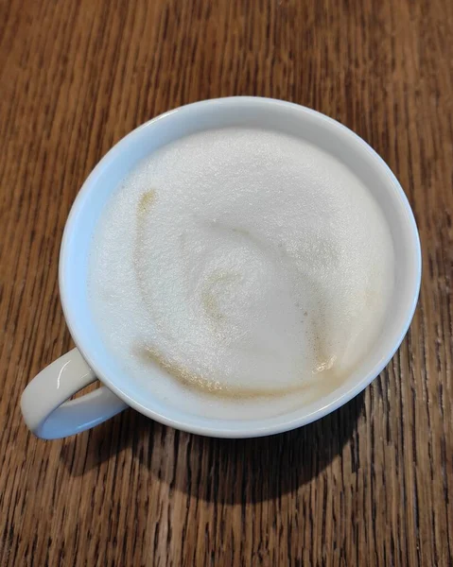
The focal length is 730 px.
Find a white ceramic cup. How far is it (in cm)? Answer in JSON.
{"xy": [75, 253], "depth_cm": 21.7}
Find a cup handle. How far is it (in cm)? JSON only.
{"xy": [56, 395], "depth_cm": 20.0}
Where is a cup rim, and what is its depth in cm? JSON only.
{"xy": [260, 422], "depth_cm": 19.6}
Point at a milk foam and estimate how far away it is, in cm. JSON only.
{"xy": [241, 270], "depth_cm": 22.7}
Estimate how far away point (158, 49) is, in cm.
28.7
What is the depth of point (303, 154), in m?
0.237
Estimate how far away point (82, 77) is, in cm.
28.4
